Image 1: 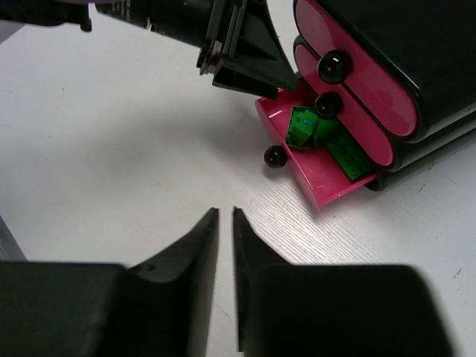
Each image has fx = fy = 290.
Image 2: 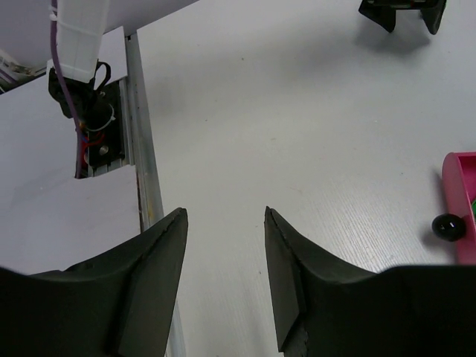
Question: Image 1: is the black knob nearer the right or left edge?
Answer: right

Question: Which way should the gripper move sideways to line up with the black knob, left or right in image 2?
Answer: right

